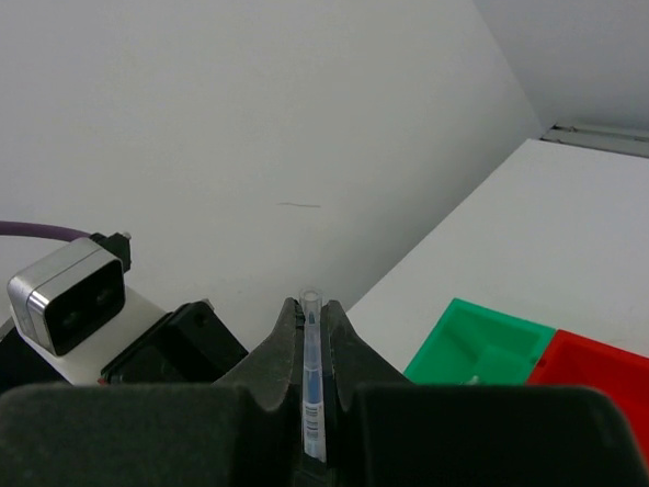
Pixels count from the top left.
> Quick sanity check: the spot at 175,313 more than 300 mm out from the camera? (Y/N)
N
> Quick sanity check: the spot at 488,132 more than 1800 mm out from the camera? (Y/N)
N
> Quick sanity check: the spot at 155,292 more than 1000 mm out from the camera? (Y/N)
N
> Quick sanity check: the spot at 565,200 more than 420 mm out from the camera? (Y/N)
Y
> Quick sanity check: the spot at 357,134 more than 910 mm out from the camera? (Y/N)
N
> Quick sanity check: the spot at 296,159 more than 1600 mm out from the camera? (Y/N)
N
